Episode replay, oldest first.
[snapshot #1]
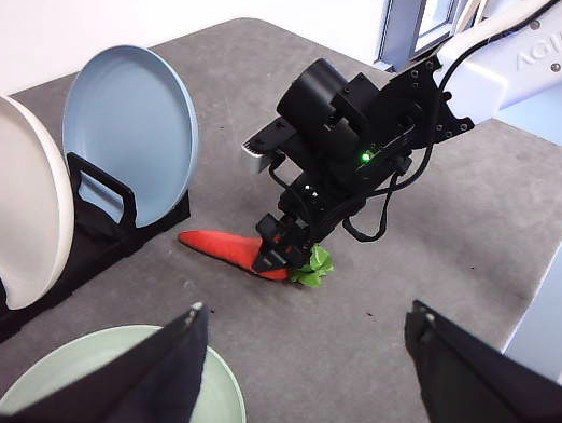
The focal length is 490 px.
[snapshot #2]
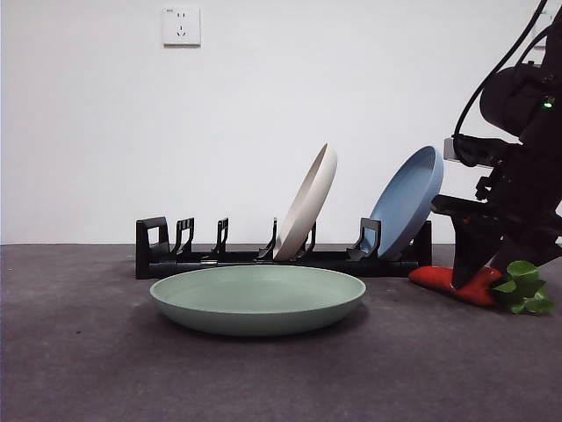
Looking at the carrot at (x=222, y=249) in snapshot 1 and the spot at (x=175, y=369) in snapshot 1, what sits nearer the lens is the spot at (x=175, y=369) in snapshot 1.
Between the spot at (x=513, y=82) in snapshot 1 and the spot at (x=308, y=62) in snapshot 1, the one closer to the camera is the spot at (x=513, y=82) in snapshot 1.
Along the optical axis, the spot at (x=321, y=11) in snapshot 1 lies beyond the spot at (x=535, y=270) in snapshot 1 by 29.4 in.
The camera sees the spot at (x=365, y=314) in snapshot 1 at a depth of 20.3 in.
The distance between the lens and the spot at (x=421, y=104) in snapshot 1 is 14.7 in.
